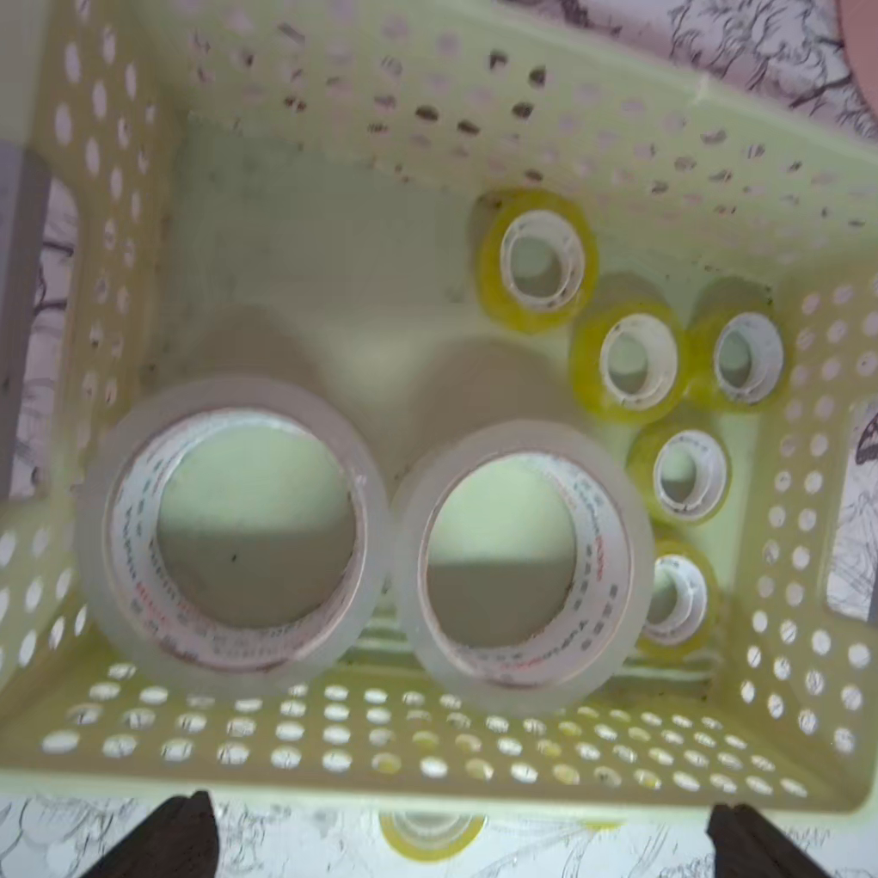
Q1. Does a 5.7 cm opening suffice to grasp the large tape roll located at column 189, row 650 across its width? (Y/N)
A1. N

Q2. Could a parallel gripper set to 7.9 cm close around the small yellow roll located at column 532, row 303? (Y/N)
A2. Y

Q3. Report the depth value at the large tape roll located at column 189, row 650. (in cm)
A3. I'd say 19.1 cm.

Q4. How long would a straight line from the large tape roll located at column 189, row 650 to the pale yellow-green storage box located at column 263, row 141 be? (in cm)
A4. Roughly 17.8 cm in a straight line.

